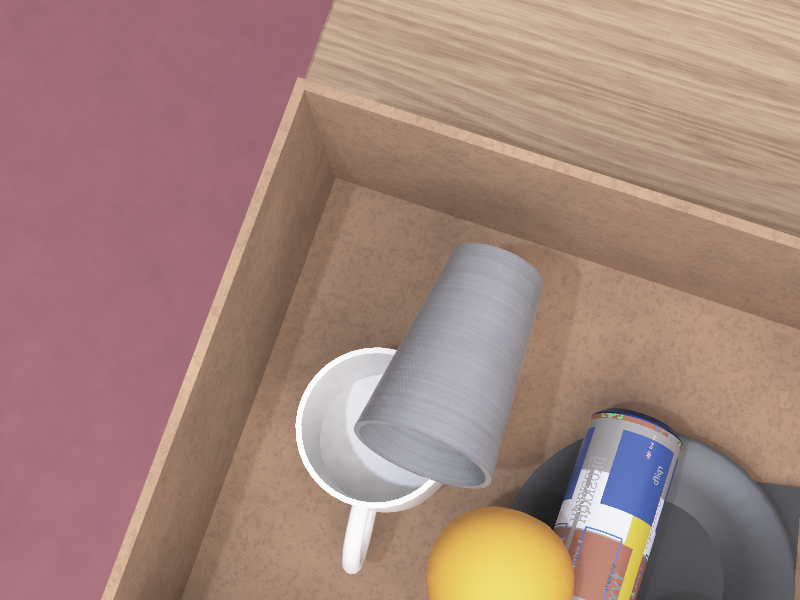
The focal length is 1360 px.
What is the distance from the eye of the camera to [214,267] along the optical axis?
172.0cm

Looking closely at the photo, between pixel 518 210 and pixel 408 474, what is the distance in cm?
17.1

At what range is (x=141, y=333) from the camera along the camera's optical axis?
1.709 metres

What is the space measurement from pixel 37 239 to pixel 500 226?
1054mm

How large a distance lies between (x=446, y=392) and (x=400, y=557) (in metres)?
0.188

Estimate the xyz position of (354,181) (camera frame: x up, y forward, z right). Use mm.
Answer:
(73, 841, -28)

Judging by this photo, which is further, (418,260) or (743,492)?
(418,260)

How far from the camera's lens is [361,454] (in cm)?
81.4

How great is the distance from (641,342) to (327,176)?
21.5 centimetres

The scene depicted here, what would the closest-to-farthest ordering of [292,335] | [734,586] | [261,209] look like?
[261,209] → [734,586] → [292,335]

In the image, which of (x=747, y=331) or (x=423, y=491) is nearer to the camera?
(x=423, y=491)

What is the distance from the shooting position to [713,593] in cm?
77.5

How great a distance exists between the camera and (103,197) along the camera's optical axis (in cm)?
174.3

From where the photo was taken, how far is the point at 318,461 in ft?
2.565

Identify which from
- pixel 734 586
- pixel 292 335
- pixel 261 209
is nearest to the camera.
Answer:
pixel 261 209

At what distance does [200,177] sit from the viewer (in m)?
1.742

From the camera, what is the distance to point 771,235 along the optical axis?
2.165 feet

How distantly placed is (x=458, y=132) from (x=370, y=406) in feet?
0.469

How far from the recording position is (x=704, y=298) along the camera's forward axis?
0.824 m

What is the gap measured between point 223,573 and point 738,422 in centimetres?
32.0

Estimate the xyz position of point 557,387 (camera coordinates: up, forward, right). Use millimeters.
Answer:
(-53, 819, 95)

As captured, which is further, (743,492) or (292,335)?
(292,335)

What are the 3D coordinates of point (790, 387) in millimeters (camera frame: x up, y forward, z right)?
(-52, 812, 234)
